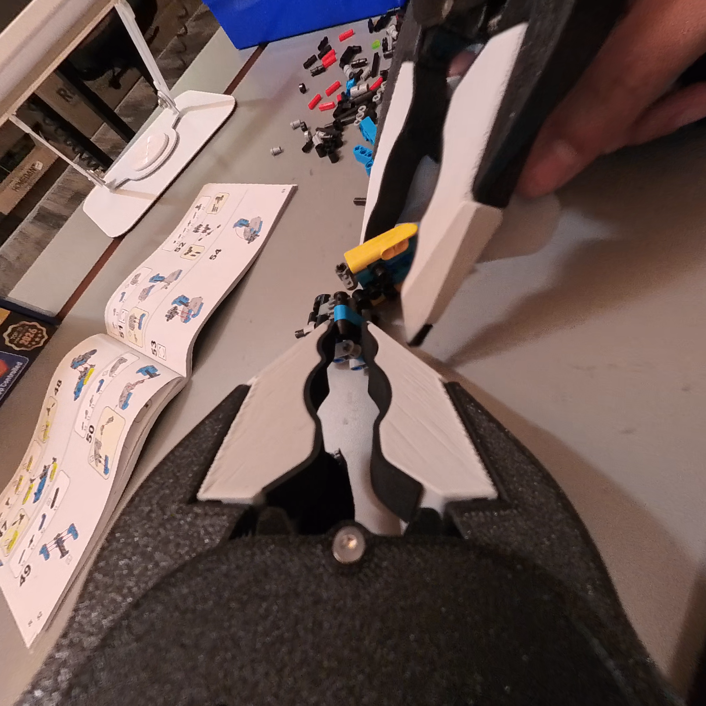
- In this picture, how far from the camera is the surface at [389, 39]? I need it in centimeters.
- ~28.1cm
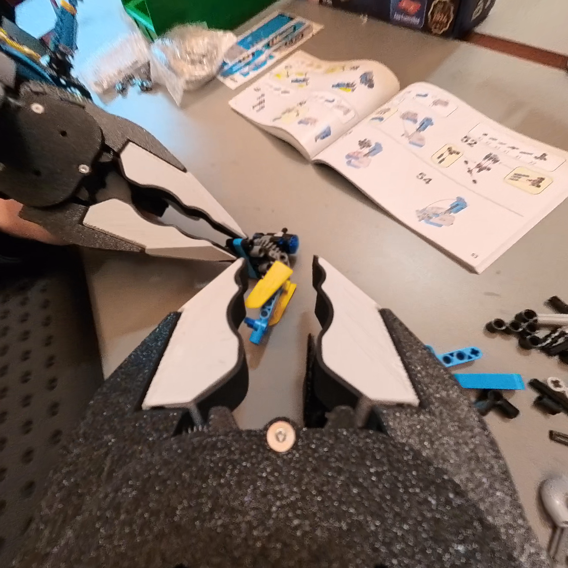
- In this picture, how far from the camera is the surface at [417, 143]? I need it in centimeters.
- ~21.6cm
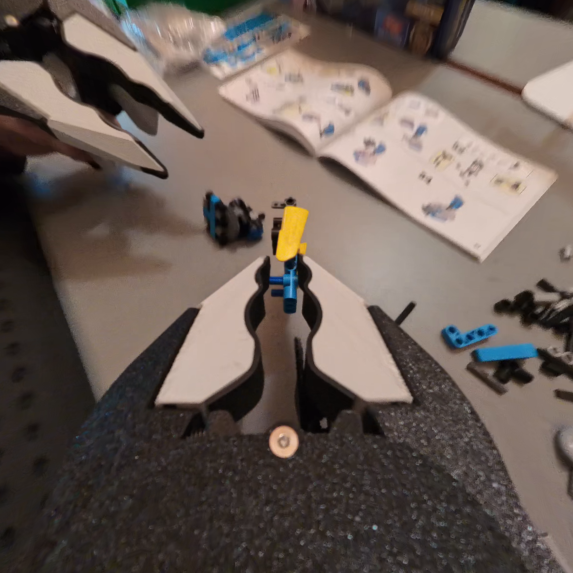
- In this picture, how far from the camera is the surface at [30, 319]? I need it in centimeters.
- ~19.0cm
